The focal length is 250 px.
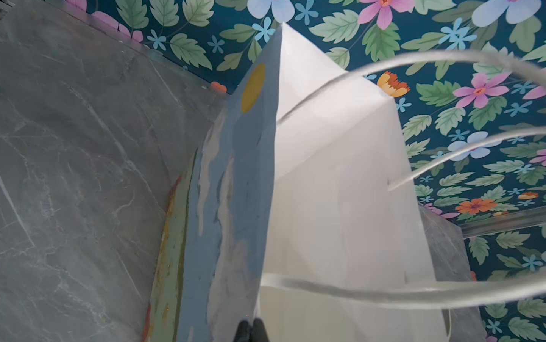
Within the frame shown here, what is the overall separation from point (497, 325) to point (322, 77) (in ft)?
2.899

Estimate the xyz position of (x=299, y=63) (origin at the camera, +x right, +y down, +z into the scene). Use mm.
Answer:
(18, -71, 189)

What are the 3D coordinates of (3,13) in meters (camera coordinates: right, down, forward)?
(-0.358, -0.197, 0.321)

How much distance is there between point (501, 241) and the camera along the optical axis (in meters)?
0.773

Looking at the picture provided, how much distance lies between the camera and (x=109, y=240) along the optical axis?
0.949 ft

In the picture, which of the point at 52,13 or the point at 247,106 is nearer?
the point at 247,106

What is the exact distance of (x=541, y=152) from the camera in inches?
22.26

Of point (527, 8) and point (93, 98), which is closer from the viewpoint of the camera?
point (93, 98)

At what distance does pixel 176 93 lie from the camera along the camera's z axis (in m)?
0.422

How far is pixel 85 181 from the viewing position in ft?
0.981

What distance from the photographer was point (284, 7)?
0.383 metres

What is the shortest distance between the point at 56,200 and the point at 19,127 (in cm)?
9.4

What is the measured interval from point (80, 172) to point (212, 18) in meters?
0.283

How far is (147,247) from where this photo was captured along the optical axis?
1.016 feet

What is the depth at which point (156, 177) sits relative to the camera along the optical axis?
1.148 feet

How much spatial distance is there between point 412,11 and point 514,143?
0.372 m

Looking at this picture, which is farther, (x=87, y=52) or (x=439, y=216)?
(x=439, y=216)

